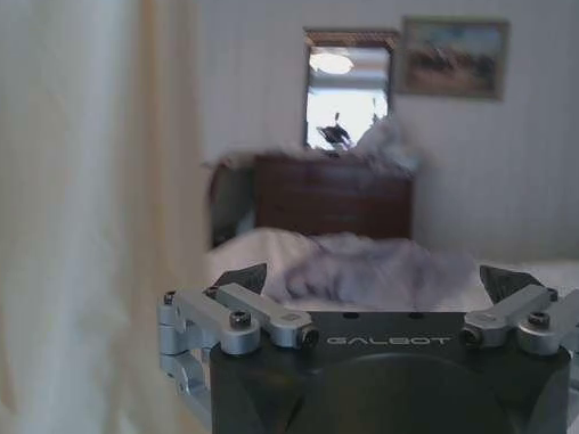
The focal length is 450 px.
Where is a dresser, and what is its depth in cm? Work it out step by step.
Location: (323, 195)
Opposite edges: (256, 191), (411, 201)
Size in pixels = sqrt((411 - 256)^2 + (201 - 191)^2) = 155 px
Real size ≈ 112.3 cm
Distance = focal length * real size / size in pixels = 450 * 112.3 / 155 = 326.0 cm
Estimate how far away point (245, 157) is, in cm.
317.8
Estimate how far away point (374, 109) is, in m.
3.550
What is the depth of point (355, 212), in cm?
314.8
